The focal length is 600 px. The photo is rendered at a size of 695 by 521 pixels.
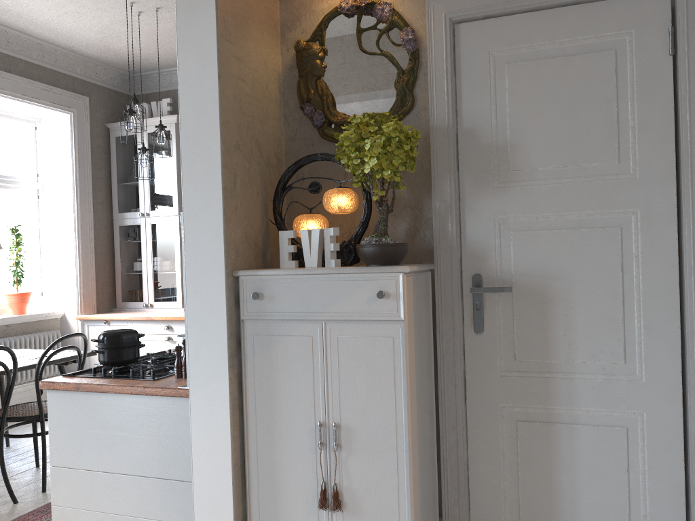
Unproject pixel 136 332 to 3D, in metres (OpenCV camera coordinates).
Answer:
(-1.06, 0.32, 2.68)

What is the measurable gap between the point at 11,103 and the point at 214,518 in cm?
463

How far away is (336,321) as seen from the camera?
205 cm

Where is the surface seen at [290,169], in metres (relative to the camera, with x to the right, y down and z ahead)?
(-0.33, -0.35, 2.35)

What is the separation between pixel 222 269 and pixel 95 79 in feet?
15.9

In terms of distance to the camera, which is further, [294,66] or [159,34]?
[159,34]

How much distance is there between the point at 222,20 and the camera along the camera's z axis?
85.0 inches

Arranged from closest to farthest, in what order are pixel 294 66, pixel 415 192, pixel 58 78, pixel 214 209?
pixel 214 209 < pixel 415 192 < pixel 294 66 < pixel 58 78

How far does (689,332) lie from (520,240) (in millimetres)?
640

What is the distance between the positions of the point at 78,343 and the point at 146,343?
2.61 ft

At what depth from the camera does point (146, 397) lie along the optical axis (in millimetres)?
2332

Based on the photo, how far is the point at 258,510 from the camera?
2.16 m

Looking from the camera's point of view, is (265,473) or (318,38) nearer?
(265,473)

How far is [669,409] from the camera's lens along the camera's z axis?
207 centimetres

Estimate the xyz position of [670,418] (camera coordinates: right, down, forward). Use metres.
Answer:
(1.02, 0.54, 2.07)

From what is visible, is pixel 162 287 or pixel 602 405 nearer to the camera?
pixel 602 405

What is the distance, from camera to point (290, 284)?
2.10 m

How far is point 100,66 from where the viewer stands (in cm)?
593

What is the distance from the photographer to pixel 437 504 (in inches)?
89.5

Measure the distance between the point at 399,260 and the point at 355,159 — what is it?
0.39 m

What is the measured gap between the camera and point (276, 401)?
2132 mm

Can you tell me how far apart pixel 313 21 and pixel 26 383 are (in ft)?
14.9

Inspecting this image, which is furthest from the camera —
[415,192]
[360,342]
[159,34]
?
[159,34]
